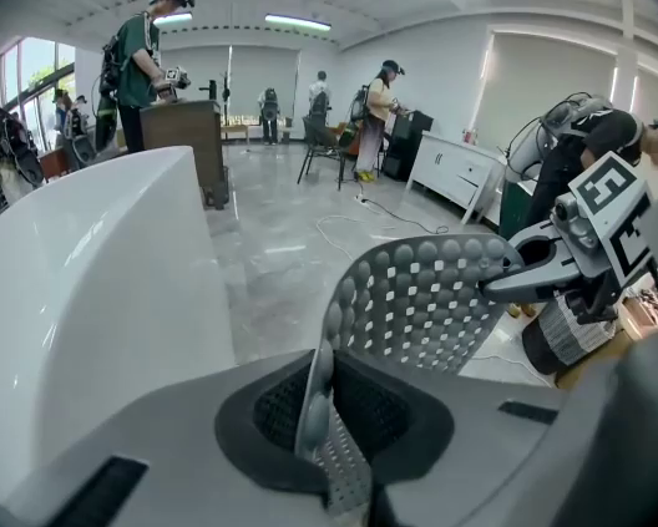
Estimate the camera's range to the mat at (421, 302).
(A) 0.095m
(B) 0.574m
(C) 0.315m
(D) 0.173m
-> (D)
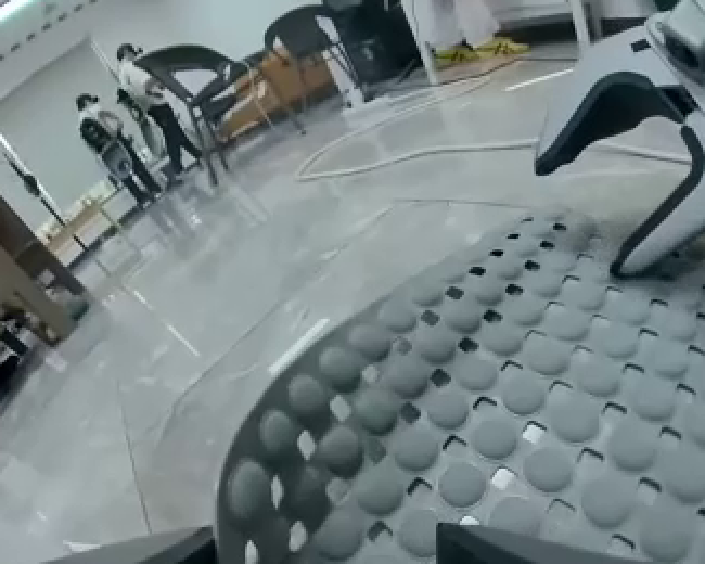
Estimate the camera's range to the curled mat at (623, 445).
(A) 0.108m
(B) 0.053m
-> (A)
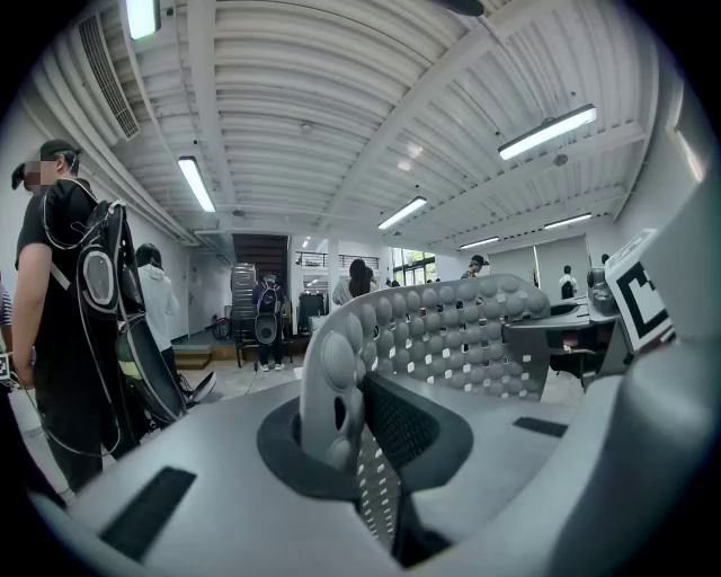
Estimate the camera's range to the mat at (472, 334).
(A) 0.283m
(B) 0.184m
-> (B)
